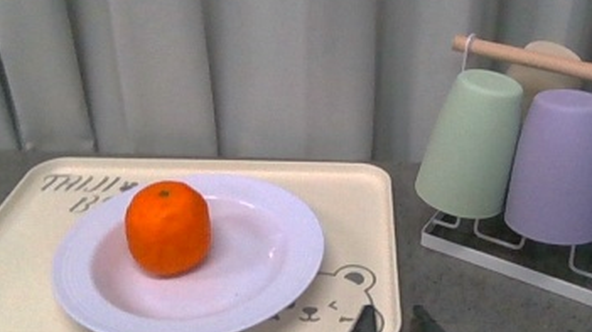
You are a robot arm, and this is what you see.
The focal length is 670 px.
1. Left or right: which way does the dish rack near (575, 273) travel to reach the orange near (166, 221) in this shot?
left
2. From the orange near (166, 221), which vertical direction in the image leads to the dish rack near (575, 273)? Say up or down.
down
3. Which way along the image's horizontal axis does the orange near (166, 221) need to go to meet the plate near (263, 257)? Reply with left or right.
right
